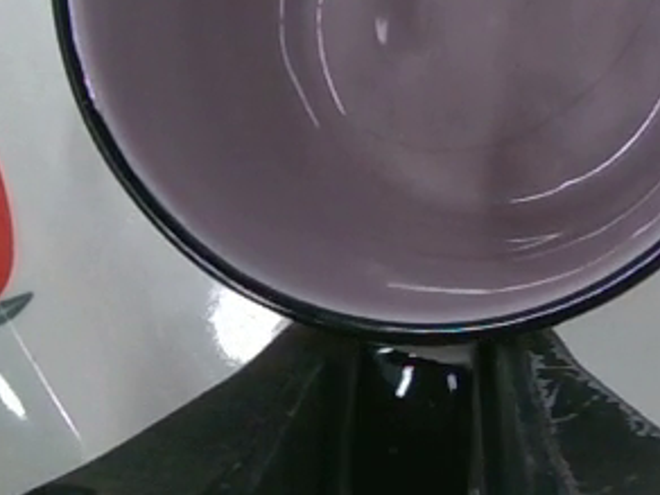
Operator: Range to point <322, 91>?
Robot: 15.4cm
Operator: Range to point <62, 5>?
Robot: 12.1cm
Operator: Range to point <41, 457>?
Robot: 22.4cm
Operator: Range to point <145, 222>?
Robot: 21.4cm
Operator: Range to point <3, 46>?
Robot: 21.8cm
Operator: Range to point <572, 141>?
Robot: 14.4cm
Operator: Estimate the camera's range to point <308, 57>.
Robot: 15.3cm
